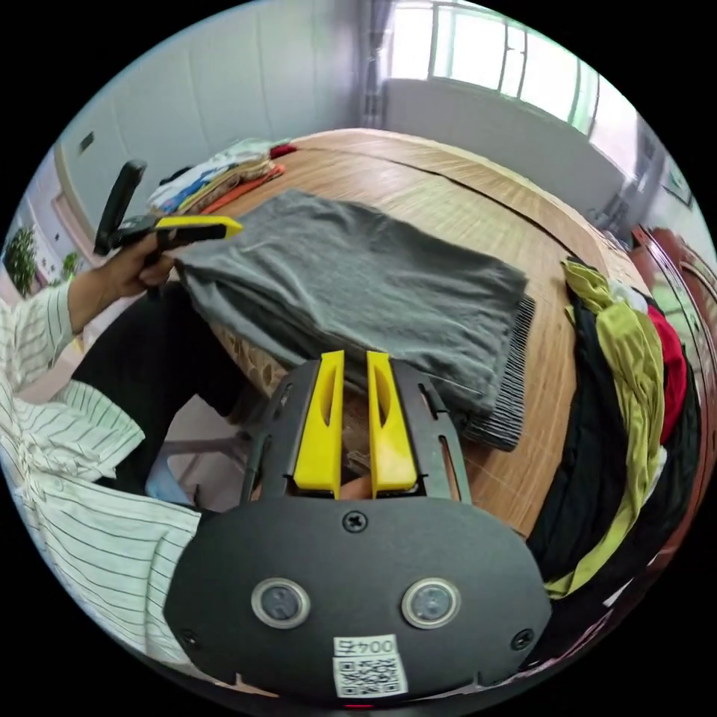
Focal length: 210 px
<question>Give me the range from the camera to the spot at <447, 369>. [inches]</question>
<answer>It's roughly 8 in from the lens.</answer>
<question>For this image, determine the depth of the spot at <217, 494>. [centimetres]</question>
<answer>Looks like 72 cm.</answer>
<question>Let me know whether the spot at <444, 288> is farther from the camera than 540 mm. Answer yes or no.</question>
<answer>No</answer>
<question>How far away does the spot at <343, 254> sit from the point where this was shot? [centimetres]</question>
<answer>Roughly 30 cm from the viewpoint.</answer>
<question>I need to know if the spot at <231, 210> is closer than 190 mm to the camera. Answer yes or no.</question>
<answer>No</answer>
